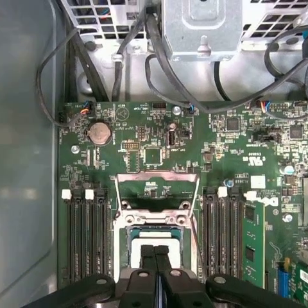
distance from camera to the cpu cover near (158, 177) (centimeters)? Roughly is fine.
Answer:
24 centimeters.
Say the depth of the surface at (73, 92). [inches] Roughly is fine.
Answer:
10 inches.
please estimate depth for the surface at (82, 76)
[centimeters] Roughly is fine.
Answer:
25 centimeters.
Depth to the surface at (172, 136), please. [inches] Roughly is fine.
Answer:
9 inches.
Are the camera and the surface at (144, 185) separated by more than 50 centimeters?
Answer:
No.
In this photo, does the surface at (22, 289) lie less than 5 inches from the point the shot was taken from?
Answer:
No.
